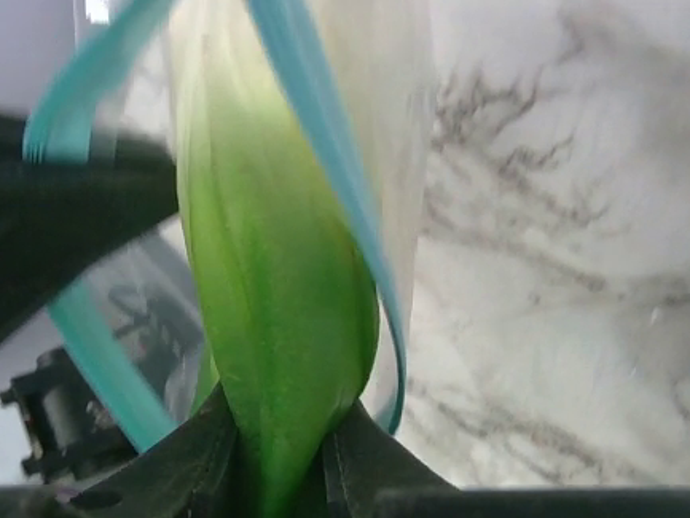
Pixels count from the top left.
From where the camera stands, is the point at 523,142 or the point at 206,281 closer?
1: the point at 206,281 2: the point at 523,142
1: the point at 206,281
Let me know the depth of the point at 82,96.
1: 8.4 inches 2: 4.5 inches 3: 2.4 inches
2: 4.5 inches
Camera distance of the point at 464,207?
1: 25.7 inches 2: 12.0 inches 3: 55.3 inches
2: 12.0 inches
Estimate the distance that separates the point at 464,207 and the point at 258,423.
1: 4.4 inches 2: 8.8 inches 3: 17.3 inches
2: 8.8 inches
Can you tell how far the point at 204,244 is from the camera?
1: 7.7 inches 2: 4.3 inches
2: 4.3 inches
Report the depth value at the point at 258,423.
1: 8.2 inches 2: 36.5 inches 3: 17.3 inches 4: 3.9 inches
4: 3.9 inches
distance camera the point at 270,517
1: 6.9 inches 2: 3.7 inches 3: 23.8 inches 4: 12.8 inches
2: 3.7 inches
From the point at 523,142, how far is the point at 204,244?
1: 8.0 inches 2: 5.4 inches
1: 8.0 inches
